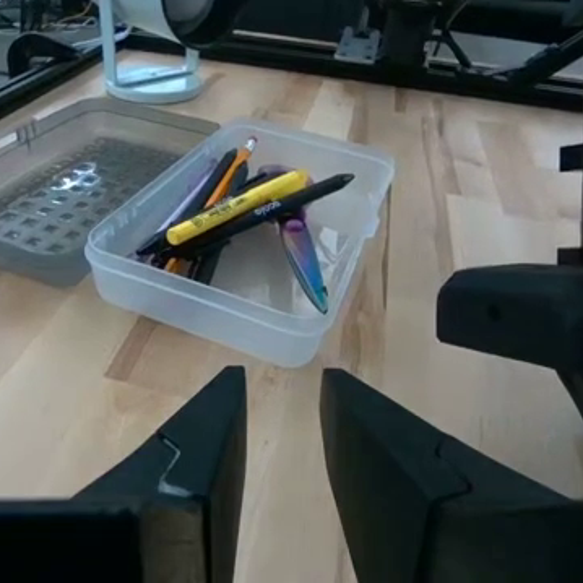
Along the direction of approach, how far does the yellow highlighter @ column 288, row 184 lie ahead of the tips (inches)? 8.7 inches.
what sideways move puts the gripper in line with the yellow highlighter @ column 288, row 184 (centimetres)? 2.0 centimetres to the right.
